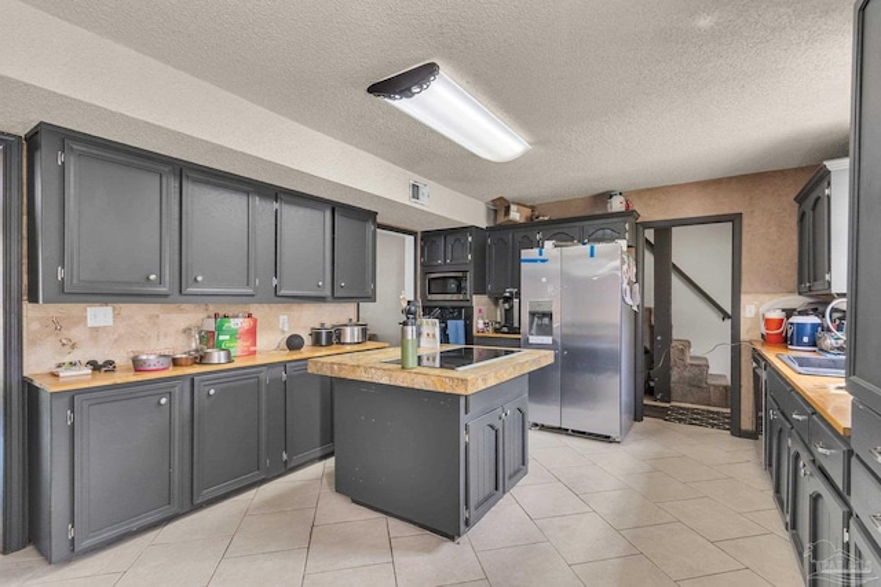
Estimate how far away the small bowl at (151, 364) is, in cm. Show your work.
Edge pixels: (132, 363), (172, 362)
True size: about 23.2 cm
Size in the image = sqrt((172 - 132)^2 + (363 - 362)^2) = 40 px
Focal length: about 410 px
Distance from the camera = focal length * true size / size in the image = 410 * 23.2 / 40 = 237.8 cm
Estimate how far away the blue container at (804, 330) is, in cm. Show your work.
Edge pixels: (804, 314), (804, 350)
True size: about 27.9 cm
Size in the image = 350 - 314 = 36 px
Distance from the camera = focal length * true size / size in the image = 410 * 27.9 / 36 = 317.8 cm
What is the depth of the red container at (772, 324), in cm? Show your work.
Edge pixels: (774, 309), (774, 344)
True size: about 30.5 cm
Size in the image = 344 - 309 = 35 px
Distance from the camera = focal length * true size / size in the image = 410 * 30.5 / 35 = 357.3 cm
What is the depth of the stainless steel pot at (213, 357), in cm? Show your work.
Edge pixels: (198, 356), (232, 356)
True size: about 21.7 cm
Size in the image = 232 - 198 = 34 px
Distance from the camera = focal length * true size / size in the image = 410 * 21.7 / 34 = 261.7 cm
